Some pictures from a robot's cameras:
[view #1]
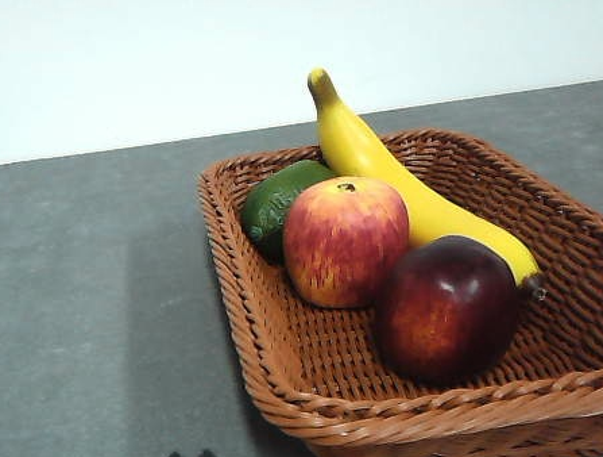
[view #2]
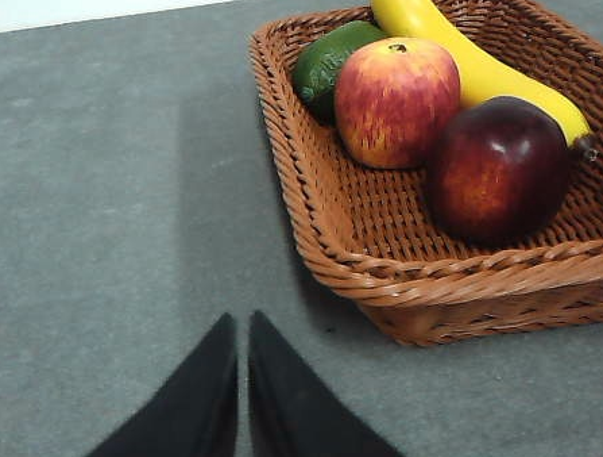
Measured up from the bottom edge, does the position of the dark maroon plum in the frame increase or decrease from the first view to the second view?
increase
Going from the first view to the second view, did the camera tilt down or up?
down
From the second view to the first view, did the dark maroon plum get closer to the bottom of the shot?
yes
